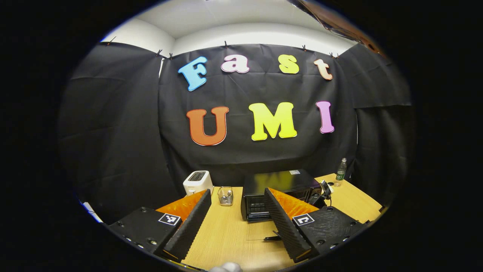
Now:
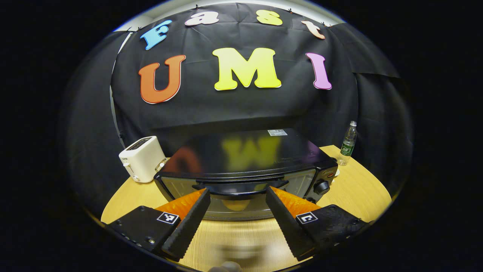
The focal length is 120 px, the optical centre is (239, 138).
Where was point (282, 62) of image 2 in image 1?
[298, 114]
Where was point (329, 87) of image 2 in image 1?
[332, 130]
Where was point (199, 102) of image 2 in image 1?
[241, 148]
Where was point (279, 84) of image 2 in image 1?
[295, 134]
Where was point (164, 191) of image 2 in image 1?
[242, 204]
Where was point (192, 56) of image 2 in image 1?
[233, 109]
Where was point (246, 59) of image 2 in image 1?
[273, 114]
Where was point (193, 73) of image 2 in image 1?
[235, 124]
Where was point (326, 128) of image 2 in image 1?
[329, 160]
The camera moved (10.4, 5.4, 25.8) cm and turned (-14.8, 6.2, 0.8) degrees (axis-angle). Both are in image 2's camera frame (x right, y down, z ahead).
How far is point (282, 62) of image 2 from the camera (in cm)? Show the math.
In image 1: (298, 114)
Lens distortion: too large to triangulate
Depth by eye ~ 45.2 cm
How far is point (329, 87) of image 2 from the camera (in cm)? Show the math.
In image 1: (332, 130)
Lens distortion: too large to triangulate
Depth by eye ~ 48.8 cm
